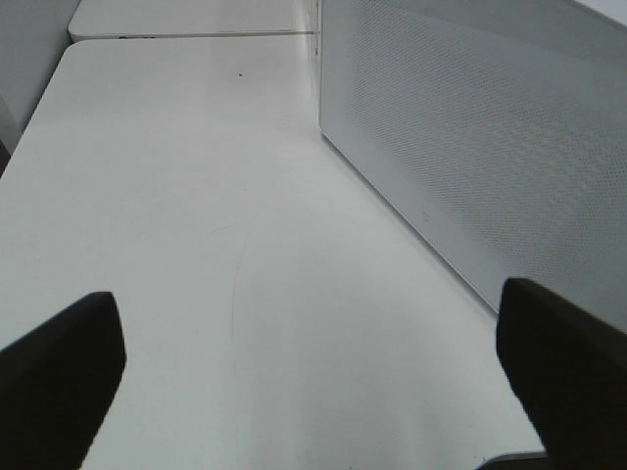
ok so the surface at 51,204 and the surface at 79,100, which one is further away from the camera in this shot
The surface at 79,100
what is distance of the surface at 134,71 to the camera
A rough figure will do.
25 in
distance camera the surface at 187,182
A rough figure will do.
20 in
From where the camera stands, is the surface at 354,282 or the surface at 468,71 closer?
The surface at 468,71
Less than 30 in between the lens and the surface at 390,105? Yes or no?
Yes
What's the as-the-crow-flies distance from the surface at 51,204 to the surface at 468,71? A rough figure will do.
16 in
